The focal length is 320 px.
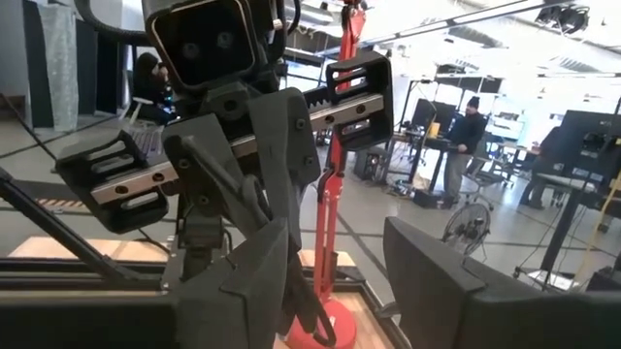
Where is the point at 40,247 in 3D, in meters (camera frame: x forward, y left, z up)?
(0.634, 0.543, -0.144)

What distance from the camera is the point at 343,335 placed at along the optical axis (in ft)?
1.80

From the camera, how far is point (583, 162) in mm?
2476

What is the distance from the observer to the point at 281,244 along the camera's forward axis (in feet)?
0.30

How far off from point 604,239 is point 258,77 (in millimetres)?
4432

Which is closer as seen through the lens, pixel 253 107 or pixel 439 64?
pixel 253 107

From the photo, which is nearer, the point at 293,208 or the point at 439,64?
the point at 293,208

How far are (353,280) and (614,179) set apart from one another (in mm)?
2543

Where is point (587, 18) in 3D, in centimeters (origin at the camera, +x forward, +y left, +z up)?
(379.5, -339.5, 192.0)

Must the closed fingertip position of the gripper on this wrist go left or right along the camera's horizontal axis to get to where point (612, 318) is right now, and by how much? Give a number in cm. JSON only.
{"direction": "right", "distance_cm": 2.5}

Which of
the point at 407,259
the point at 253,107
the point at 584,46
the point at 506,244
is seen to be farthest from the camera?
the point at 584,46

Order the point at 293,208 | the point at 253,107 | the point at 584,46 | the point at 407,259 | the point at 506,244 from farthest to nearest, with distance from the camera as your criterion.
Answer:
the point at 584,46
the point at 506,244
the point at 253,107
the point at 293,208
the point at 407,259

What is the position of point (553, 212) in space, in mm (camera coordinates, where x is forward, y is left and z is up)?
(4202, -3315, -482)

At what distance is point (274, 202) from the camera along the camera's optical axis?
0.443 ft

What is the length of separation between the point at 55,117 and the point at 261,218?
4921mm

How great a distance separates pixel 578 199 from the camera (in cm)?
248.8

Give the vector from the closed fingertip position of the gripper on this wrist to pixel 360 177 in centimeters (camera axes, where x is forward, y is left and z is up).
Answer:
(497.0, -83.9, 0.5)

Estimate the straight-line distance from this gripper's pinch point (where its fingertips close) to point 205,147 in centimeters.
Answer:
8.2

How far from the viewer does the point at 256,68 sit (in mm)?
176

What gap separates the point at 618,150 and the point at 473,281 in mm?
3079

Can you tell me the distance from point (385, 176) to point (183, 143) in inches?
187.54

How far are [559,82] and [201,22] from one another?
5301 mm

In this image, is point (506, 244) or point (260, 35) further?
point (506, 244)

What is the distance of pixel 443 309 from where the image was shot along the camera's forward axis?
70 millimetres

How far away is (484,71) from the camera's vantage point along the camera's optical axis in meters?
4.42

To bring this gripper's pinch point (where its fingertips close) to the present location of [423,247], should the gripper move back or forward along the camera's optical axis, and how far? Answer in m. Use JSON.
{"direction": "back", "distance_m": 0.028}

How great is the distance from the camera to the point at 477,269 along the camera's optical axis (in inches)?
2.70
